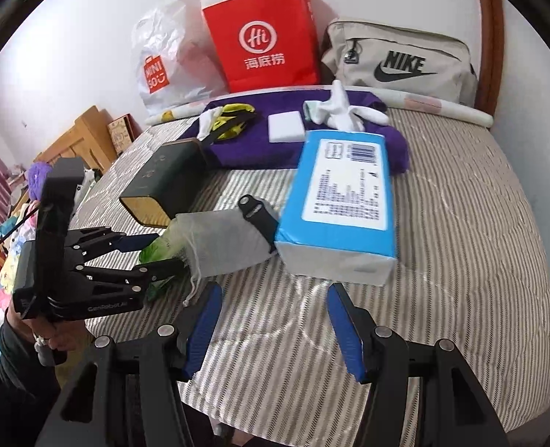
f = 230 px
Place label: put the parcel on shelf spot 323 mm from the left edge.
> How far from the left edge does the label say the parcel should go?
The label says it should go 323 mm from the left edge.
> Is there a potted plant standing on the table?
No, there isn't.
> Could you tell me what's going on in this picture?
Black robotic grippers reach over a cloth-covered table holding a few boxes, a crumpled clear plastic piece and a purple container of items, with bags standing behind.
> Which one is deeper in the image, the spot at pixel (337,295) or the green pack at (155,250)?
The green pack at (155,250).
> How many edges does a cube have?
Twelve edges
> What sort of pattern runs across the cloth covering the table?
Thin stripes
> What is the distance between the camera and the spot at pixel (118,286) (centimeters)?
14.1 centimeters.
> From this vantage point, how far off is the point at (344,198) (centimeters)?
17.2 centimeters.
